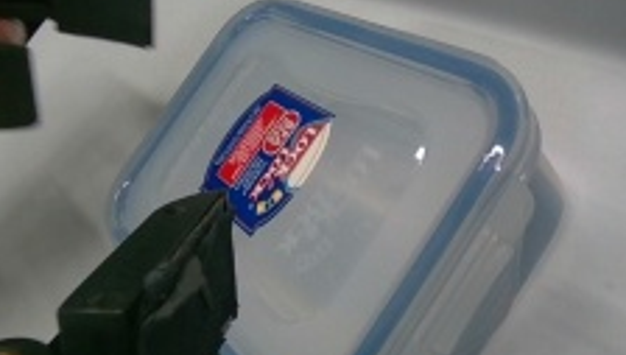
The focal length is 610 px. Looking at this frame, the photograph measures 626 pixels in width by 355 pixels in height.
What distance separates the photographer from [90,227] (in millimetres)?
302

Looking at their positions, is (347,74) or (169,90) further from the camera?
(169,90)

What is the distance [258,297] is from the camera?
141 mm

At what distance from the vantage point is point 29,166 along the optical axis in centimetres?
36.8

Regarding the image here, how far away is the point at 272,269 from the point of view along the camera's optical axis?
5.60 inches

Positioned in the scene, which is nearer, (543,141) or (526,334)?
(526,334)

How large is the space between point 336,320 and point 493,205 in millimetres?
40

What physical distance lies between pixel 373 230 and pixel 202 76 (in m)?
0.096

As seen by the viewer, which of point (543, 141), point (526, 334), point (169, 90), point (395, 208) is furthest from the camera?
point (169, 90)

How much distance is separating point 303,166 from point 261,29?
0.201 ft

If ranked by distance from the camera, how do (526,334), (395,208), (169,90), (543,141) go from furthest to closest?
(169,90), (543,141), (526,334), (395,208)

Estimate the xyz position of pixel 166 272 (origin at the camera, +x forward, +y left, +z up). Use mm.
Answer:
(74, 17, -11)

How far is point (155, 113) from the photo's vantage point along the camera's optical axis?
0.314 meters

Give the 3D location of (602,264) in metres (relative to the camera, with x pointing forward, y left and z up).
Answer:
(0.147, -0.074, -0.022)

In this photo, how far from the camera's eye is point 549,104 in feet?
0.582

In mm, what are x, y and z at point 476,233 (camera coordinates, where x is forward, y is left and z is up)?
(117, -32, -11)

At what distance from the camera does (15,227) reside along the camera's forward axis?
0.346 m

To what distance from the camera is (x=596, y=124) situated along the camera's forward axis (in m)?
0.165

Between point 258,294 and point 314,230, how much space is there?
0.065 ft

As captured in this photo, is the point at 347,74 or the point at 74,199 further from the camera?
the point at 74,199

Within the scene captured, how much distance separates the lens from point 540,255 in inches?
6.25

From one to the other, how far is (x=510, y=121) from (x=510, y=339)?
6.5 centimetres

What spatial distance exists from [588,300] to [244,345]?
0.085m
